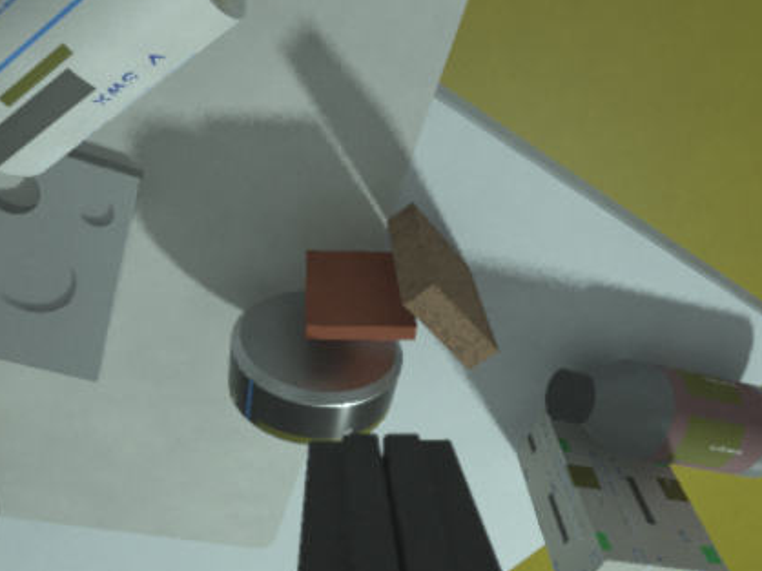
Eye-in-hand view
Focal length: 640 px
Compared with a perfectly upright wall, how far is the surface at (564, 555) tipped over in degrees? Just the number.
0
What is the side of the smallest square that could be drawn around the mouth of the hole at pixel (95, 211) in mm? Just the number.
17
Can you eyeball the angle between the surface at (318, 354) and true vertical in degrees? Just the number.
0
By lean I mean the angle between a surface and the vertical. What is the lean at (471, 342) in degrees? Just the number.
89
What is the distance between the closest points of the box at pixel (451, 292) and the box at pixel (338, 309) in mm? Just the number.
5
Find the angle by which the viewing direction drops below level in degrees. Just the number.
55
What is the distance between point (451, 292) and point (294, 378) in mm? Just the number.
79
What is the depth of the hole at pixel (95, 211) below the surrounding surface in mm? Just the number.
3
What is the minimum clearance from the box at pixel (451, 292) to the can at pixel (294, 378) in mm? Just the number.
28
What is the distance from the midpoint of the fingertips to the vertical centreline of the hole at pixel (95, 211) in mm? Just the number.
132
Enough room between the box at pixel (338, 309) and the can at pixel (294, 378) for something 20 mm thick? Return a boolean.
false
